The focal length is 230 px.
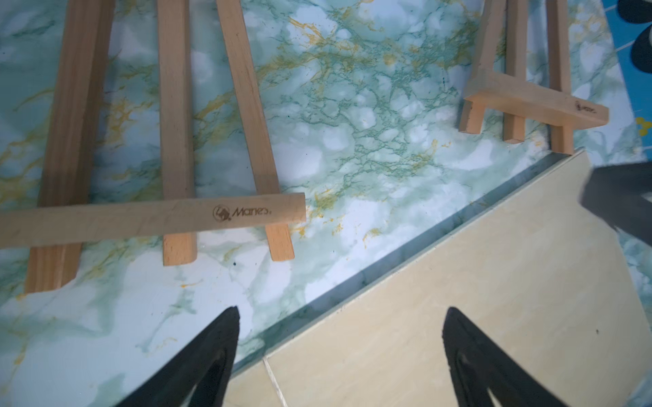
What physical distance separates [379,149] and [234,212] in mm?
152

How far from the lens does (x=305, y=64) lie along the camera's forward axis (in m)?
0.22

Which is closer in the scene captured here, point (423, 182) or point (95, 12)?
point (95, 12)

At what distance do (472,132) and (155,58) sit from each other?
0.31m

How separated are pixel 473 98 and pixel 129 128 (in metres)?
0.33

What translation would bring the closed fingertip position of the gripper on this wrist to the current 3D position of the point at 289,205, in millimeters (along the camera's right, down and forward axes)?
(-35, -41, 72)

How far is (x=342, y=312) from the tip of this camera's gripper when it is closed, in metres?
0.12

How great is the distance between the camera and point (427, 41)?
266 mm

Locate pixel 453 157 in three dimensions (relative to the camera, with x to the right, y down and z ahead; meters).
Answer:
(0.134, -0.037, 0.264)

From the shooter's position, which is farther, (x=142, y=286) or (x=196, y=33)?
(x=196, y=33)

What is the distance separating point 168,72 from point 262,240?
0.15 metres

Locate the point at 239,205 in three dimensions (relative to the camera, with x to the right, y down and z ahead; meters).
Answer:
(-0.067, 0.009, 0.157)

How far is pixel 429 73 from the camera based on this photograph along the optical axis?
263 millimetres

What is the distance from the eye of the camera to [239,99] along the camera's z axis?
0.19 m

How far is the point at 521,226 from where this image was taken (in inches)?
10.78

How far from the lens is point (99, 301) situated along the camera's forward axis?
16.9 cm

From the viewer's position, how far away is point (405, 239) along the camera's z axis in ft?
0.79

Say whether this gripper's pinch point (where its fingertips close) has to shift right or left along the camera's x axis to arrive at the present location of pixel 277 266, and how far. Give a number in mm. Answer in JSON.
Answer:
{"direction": "left", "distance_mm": 53}

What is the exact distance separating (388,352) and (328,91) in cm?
24.5

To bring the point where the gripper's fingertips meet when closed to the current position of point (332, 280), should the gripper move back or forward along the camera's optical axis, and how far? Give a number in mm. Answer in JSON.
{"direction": "forward", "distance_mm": 122}

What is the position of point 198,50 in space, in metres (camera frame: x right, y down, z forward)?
(-0.121, -0.116, 0.199)

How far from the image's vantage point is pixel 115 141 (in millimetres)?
179

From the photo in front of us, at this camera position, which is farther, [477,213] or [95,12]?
[477,213]

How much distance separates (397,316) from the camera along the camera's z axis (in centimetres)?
22.0

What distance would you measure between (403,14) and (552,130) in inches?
9.61
